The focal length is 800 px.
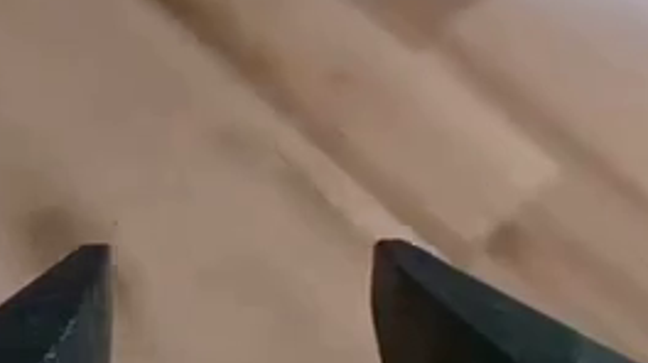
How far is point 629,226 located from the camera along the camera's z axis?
0.206m

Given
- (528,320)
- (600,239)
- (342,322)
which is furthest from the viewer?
(600,239)

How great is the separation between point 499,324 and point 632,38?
18.0 centimetres

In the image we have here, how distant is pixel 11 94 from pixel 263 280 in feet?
0.268

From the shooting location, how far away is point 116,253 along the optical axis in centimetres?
17.7

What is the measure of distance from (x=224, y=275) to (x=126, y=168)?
1.45 inches

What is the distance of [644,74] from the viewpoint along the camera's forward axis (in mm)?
234

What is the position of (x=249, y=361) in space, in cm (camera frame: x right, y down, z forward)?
(-1.6, 3.8, 17.0)

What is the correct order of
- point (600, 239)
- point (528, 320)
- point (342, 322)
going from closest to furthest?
point (528, 320)
point (342, 322)
point (600, 239)

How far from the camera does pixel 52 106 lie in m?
0.196

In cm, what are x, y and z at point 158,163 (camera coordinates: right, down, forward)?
(-4.1, -0.4, 19.2)

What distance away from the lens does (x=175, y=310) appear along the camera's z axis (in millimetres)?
173

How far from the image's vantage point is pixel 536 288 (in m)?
0.192

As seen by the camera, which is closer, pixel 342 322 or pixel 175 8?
pixel 342 322

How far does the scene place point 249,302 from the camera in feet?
0.581

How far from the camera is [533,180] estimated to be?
20.8 centimetres

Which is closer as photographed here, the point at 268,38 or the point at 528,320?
the point at 528,320

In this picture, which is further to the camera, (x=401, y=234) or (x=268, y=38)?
(x=268, y=38)

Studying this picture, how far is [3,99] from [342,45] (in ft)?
0.304

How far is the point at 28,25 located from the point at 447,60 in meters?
0.116

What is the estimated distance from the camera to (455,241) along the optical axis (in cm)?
19.5

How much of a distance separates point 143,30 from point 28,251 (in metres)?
0.073

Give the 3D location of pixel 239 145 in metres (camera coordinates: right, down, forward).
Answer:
(-0.022, -0.009, 0.199)
